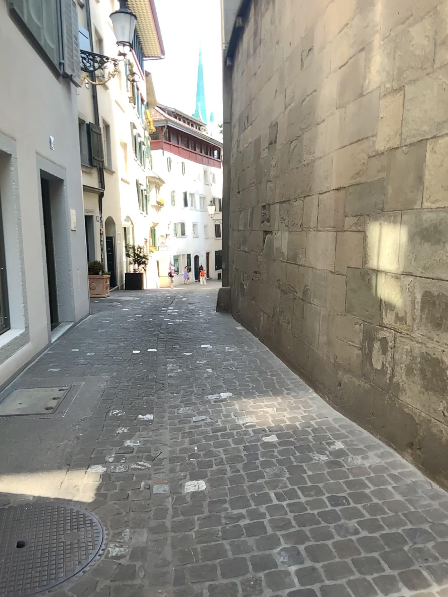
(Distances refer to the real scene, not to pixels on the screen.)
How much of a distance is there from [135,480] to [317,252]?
7.28 feet

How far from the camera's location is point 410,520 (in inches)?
86.9

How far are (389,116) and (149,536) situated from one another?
8.33ft

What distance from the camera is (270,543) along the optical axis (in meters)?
2.10

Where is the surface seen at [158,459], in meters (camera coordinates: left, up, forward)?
(0.39, -0.96, 2.93)

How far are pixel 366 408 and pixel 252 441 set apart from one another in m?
0.76

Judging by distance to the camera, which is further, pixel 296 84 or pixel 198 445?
pixel 296 84

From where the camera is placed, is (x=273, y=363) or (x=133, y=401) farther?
(x=273, y=363)

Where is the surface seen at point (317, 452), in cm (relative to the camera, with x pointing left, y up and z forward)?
(-54, -91, 289)

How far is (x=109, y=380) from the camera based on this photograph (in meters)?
4.52

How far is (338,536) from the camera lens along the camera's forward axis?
212 cm

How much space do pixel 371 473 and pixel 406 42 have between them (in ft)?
7.63

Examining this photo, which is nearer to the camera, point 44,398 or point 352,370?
point 352,370

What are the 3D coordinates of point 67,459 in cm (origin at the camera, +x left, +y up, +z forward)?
(93, -96, 293)

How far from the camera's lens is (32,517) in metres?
2.35

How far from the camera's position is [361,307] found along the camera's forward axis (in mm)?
3209

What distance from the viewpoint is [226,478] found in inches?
105

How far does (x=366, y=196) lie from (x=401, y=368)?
1098 mm

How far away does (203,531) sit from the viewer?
2.22 m

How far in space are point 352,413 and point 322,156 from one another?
1.94 m

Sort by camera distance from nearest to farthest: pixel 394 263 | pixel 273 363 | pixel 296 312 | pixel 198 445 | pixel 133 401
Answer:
pixel 394 263 < pixel 198 445 < pixel 133 401 < pixel 296 312 < pixel 273 363

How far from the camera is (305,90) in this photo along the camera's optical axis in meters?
4.28

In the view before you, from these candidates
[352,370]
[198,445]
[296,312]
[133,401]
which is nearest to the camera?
[198,445]
